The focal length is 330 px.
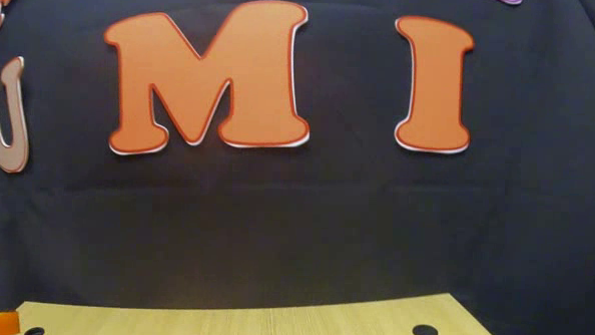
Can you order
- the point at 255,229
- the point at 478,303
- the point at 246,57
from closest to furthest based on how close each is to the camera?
the point at 246,57 < the point at 255,229 < the point at 478,303

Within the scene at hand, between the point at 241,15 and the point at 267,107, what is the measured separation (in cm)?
19.5

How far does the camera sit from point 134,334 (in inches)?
18.74

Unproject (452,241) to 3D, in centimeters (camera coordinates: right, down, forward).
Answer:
(34.2, 16.2, 63.2)

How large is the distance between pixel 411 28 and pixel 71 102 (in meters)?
0.636

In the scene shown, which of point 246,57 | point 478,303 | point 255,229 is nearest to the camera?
point 246,57

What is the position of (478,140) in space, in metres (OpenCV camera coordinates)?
(0.368, -0.084, 0.592)

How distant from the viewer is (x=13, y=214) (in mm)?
512

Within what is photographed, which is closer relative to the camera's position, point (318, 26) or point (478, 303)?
point (318, 26)

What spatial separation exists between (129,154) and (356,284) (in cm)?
53.4

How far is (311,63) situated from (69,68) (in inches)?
17.29

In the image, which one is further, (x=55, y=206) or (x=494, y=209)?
(x=494, y=209)

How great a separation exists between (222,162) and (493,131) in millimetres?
547

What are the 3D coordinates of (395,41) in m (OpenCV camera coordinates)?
(0.178, -0.270, 0.534)

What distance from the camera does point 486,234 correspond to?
638mm

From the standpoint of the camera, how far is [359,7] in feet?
1.698

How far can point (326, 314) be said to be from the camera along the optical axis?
59.3 centimetres

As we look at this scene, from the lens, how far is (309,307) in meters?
0.621

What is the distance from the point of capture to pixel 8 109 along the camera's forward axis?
0.469m

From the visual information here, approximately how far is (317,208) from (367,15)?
420 millimetres

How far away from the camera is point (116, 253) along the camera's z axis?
55.4 centimetres

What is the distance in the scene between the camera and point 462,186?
1.995ft
